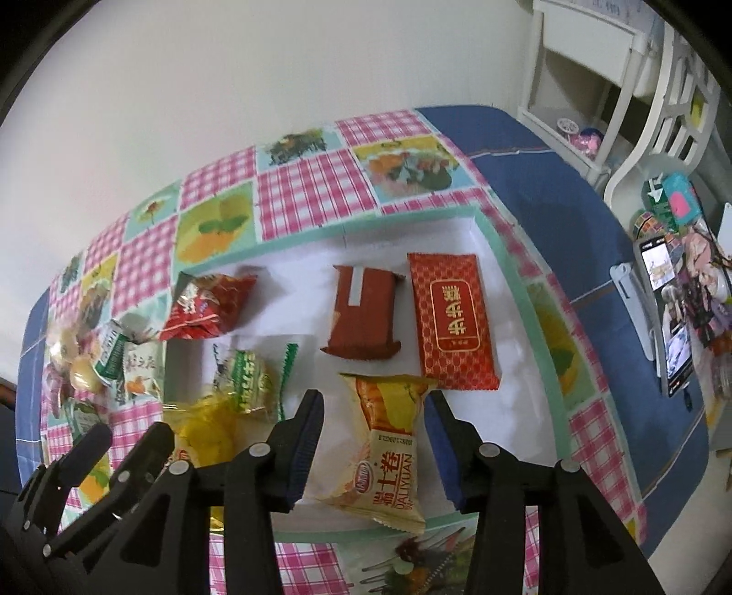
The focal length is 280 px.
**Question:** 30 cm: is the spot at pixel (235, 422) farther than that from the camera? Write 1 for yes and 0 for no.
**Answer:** 0

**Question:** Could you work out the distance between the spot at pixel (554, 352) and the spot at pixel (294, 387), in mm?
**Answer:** 212 mm

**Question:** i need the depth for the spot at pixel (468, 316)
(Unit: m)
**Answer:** 0.202 m

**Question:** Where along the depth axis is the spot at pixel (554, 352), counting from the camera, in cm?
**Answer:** 19.8 cm

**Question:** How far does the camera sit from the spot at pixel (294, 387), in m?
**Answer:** 0.203 m

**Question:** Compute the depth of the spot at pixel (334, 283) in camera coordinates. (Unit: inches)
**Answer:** 9.3 in

